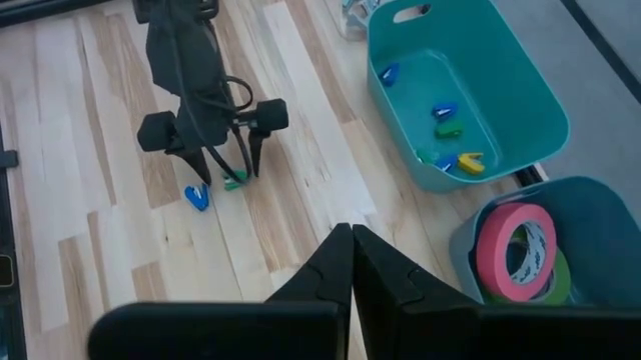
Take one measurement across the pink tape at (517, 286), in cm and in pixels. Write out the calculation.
True span ≈ 11.4 cm
Edge pixels: (504, 296), (527, 204)
Span in the image = √((527 − 504)² + (296 − 204)²) = 95 px
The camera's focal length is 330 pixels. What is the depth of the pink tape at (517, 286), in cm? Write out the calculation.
Depth = focal length × true span / span in the image = 330 × 11.4 / 95 = 39.6 cm
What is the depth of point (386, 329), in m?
0.07
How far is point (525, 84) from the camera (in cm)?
44.0
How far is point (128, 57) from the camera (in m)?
0.55
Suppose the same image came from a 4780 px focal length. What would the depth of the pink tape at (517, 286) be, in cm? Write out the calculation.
Depth = focal length × true span / span in the image = 4780 × 11.4 / 95 = 573.6 cm
